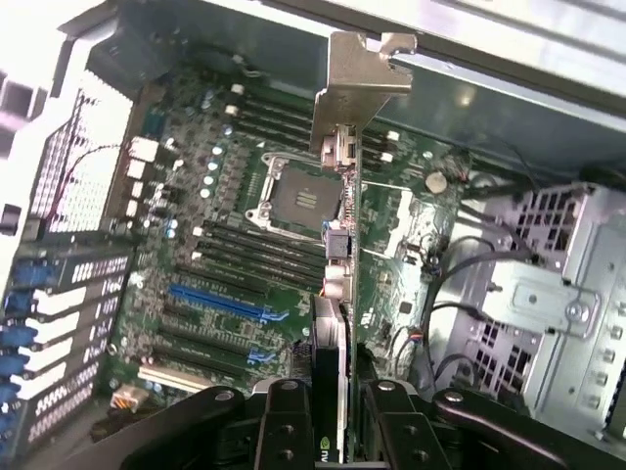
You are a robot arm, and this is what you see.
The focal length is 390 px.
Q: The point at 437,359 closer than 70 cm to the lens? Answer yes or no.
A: Yes.
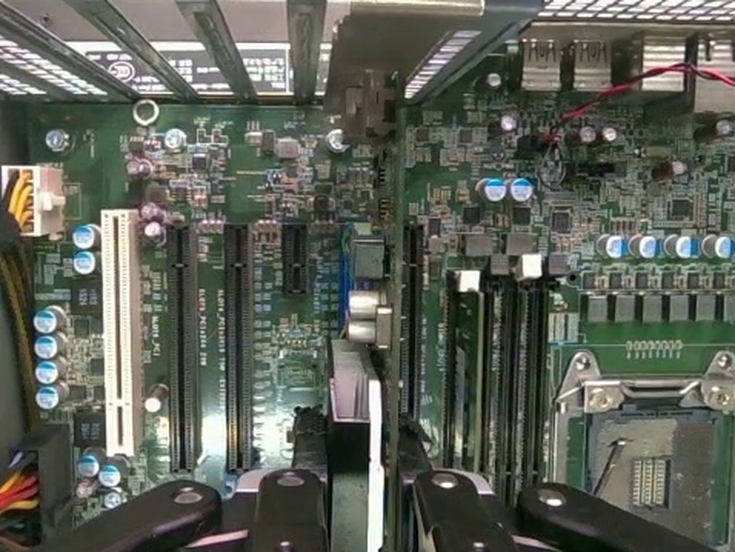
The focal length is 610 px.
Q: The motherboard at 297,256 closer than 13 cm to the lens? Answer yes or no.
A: No.
